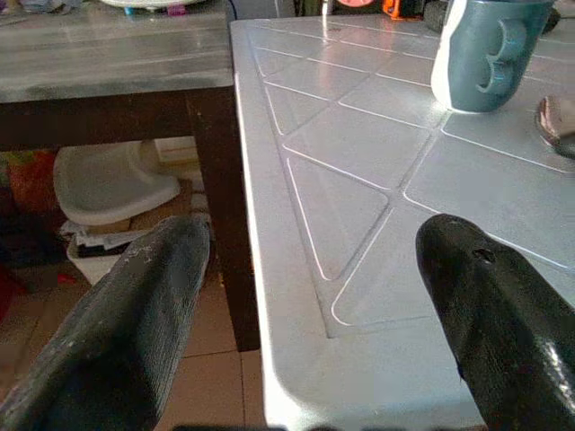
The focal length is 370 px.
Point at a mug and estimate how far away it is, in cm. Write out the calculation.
Position in the image: (488, 36)
Edge pixels: (441, 39), (527, 61)
Span in the image = √((527 − 441)² + (61 − 39)²) = 89 px
Real span ≈ 7.2 cm
Distance = focal length × real span / span in the image = 370 × 7.2 / 89 = 29.9 cm
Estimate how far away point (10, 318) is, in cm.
97.8
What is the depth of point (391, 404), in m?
0.134
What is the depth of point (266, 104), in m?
0.369
